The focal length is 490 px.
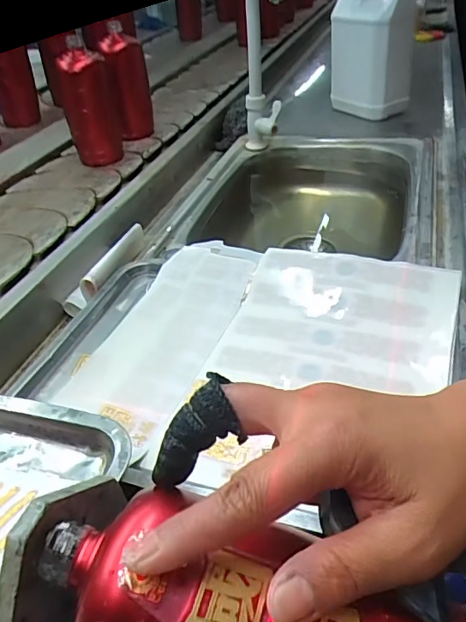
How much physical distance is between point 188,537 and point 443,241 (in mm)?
521

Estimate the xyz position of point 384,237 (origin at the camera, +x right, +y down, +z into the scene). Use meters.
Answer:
(0.271, -0.131, 0.878)

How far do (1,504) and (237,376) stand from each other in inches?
8.47

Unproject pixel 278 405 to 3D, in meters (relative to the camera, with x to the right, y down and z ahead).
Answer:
(0.020, 0.041, 0.214)

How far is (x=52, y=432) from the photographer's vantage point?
34.8cm

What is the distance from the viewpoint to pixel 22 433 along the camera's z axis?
35.5 cm

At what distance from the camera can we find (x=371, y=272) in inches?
20.52

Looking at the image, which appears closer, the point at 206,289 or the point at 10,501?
the point at 10,501

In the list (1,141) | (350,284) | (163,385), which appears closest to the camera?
(163,385)

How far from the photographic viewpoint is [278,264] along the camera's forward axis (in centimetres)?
55.2

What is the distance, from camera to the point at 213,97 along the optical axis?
112.4cm

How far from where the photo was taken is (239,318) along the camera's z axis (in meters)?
0.51

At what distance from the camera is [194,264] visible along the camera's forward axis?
580 millimetres

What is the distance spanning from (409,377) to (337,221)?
1.649ft

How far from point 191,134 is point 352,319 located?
0.57m

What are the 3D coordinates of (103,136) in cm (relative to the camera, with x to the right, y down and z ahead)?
(-22.1, -29.6, 83.2)

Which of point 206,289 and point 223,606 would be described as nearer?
point 223,606

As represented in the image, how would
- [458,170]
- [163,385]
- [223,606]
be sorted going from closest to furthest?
[223,606]
[163,385]
[458,170]

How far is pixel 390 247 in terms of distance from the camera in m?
0.90

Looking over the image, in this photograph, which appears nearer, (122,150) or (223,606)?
(223,606)

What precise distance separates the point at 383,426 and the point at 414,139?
2.582 ft

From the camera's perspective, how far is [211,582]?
0.594 ft
